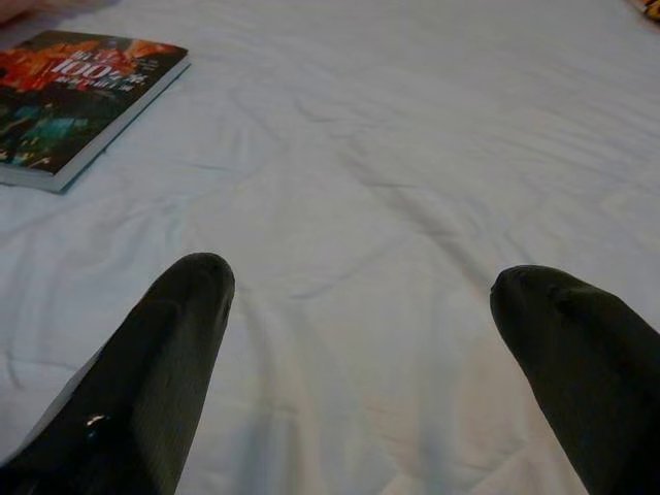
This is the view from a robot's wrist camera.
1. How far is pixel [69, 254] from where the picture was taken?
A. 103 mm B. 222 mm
B
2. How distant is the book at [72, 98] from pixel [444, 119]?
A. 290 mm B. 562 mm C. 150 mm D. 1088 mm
A
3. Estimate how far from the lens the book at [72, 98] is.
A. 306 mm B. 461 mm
A
